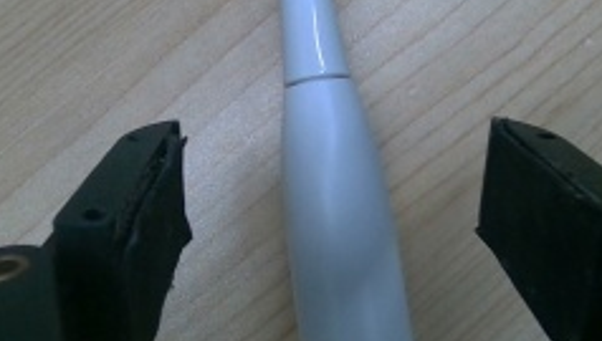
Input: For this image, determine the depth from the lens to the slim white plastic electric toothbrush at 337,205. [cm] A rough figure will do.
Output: Close to 12 cm.
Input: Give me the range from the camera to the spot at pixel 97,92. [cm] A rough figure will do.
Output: The camera is 14 cm from the spot at pixel 97,92.
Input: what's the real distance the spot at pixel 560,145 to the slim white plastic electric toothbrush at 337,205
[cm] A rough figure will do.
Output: I get 5 cm.
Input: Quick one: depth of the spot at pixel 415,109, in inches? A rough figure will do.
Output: Roughly 5 in from the viewpoint.
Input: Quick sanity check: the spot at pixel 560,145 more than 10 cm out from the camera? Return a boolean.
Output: False
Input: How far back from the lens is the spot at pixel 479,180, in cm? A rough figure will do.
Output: 14 cm.
